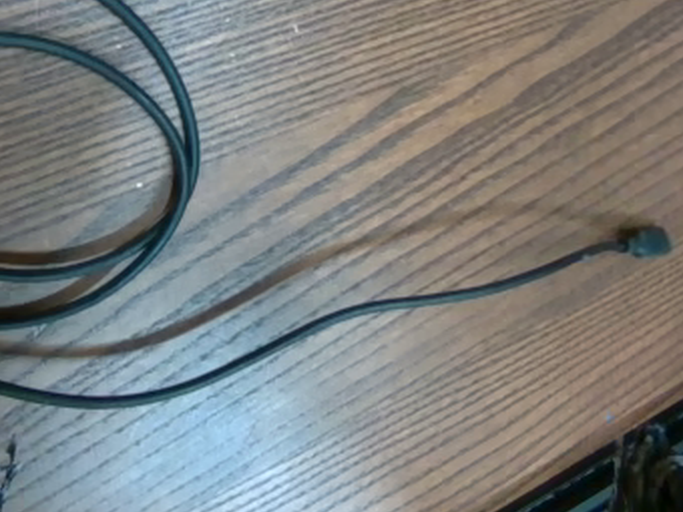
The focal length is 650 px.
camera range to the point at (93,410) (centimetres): 21.7
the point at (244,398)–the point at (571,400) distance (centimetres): 16.0
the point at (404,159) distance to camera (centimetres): 23.2
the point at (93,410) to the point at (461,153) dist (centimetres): 15.7
